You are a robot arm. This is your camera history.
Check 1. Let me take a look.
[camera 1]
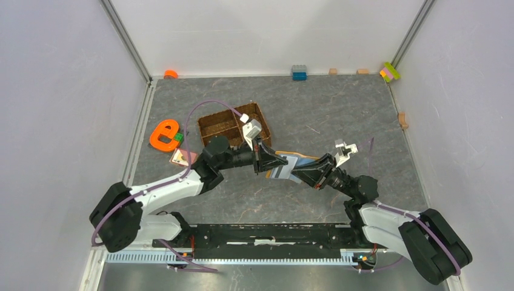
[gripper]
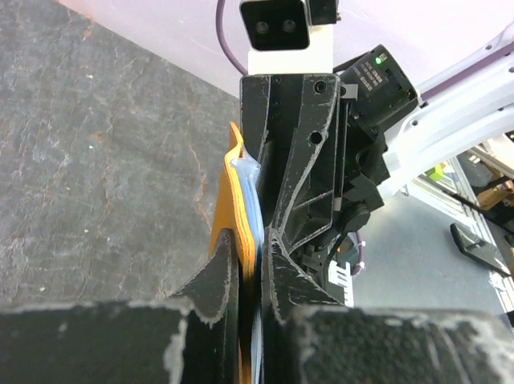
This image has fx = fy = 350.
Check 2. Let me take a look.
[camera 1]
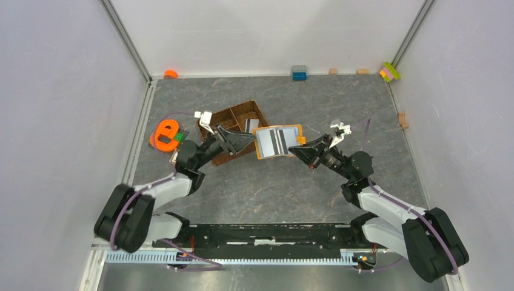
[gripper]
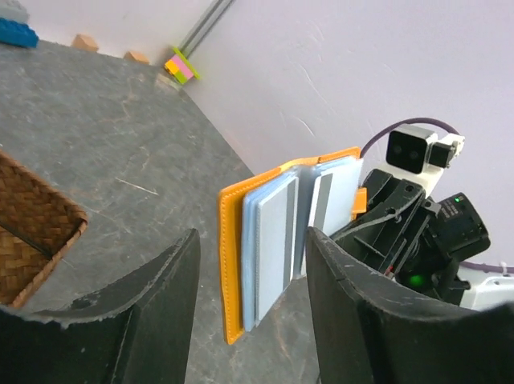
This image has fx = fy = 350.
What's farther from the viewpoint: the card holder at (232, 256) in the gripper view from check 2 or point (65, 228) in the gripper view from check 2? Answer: point (65, 228) in the gripper view from check 2
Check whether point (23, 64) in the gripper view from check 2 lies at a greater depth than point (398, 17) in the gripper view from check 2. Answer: no
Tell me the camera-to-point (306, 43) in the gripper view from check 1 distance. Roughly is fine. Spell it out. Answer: twenty-three centimetres
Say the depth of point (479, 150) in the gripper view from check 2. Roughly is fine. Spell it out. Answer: seventy centimetres
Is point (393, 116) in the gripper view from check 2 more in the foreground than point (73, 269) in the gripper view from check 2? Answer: no
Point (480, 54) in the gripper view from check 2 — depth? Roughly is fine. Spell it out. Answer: sixty-six centimetres
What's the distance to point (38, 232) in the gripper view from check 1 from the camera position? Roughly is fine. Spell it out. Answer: thirty-four centimetres
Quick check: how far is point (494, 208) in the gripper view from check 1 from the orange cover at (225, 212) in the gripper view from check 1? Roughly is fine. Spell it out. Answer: three hundred fifty-eight centimetres
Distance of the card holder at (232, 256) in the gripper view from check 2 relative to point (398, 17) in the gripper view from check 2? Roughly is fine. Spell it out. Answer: seventy-one centimetres
